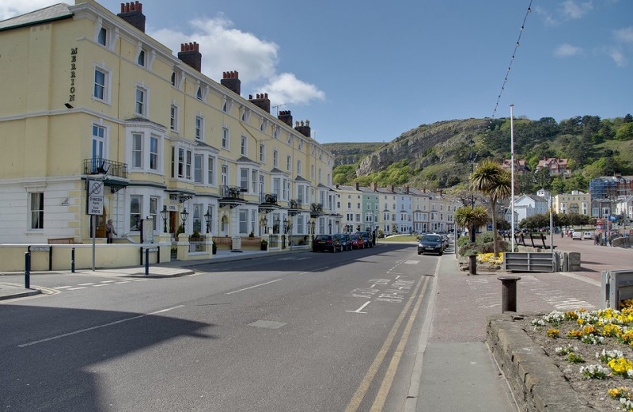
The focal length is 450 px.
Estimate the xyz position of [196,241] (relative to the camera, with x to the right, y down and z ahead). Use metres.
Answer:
(-7.64, 2.24, 28.45)

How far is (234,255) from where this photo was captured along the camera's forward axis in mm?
29391

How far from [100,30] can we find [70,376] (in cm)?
2315

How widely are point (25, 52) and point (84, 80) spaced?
462cm

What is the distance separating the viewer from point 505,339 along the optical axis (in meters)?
5.51

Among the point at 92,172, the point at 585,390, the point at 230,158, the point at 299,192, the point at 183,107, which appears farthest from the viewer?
the point at 299,192

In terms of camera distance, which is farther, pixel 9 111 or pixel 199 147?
pixel 199 147

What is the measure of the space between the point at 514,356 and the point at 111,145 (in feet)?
79.9

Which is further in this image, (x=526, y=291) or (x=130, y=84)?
(x=130, y=84)

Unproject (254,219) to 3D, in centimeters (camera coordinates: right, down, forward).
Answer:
(-571, 127, 4106)

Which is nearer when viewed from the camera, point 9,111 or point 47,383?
point 47,383

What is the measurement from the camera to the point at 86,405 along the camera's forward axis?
14.7 ft

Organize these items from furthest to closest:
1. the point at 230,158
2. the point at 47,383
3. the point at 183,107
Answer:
the point at 230,158 → the point at 183,107 → the point at 47,383

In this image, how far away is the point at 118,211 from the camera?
2448 centimetres

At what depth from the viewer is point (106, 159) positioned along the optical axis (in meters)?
24.0

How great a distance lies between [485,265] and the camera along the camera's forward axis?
68.4 ft

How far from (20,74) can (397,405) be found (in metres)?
27.4

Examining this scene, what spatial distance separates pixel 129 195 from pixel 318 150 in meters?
37.9

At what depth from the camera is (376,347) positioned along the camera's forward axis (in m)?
7.27

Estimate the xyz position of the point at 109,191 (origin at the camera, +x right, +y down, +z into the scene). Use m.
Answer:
(-11.08, -0.78, 23.92)

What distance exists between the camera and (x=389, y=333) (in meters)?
8.30

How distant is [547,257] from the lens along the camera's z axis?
17.3 m

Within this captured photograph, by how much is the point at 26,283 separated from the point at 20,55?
17.5 m
